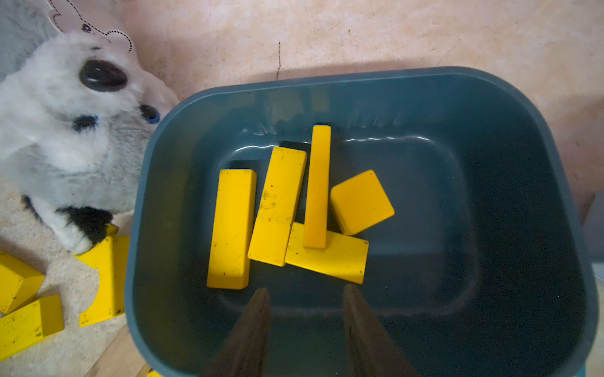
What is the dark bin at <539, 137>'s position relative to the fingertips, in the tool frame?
Right: 13.1cm, up: 5.8cm, forward: 5.5cm.
